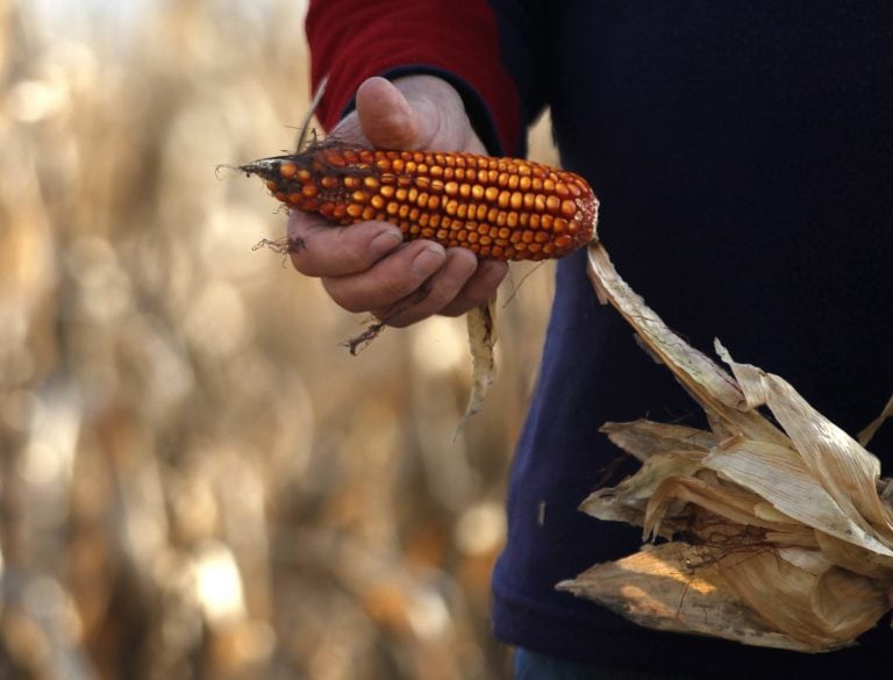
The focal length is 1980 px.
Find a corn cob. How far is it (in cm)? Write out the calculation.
Pixel: (442, 199)
Edge pixels: (243, 167), (592, 220)
Size in pixels = sqrt((592 - 243)^2 + (220 - 167)^2) = 353 px
Physical size ≈ 18.3 cm
Depth = focal length * physical size / size in pixels = 1980 * 18.3 / 353 = 102.6 cm
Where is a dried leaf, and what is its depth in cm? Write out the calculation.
Pixel: (480, 358)
Edge pixels: (454, 439), (490, 300)
Size in pixels = sqrt((490 - 454)^2 + (439 - 300)^2) = 144 px
Physical size ≈ 8.1 cm
Depth = focal length * physical size / size in pixels = 1980 * 8.1 / 144 = 111.4 cm
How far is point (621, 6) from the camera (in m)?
1.133
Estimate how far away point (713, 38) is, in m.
1.096
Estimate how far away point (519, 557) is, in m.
1.174
